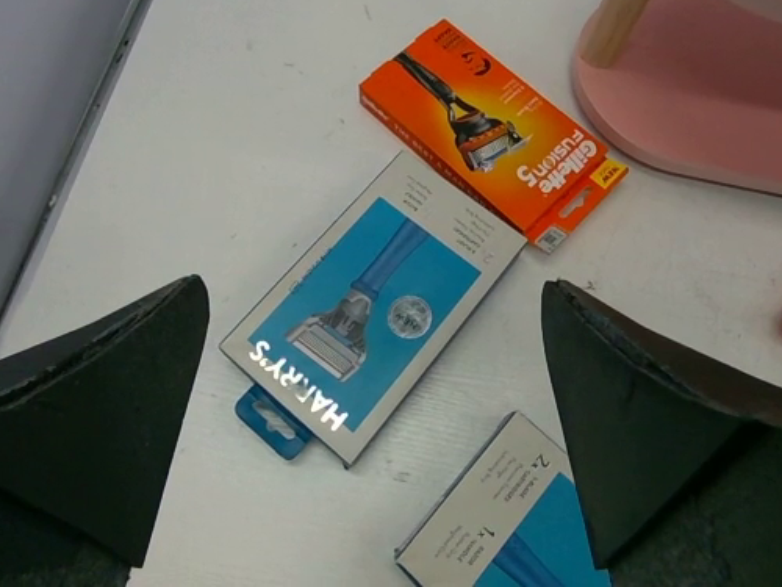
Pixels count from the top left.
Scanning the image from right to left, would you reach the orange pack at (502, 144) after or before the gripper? before
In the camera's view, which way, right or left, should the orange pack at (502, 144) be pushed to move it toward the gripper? left
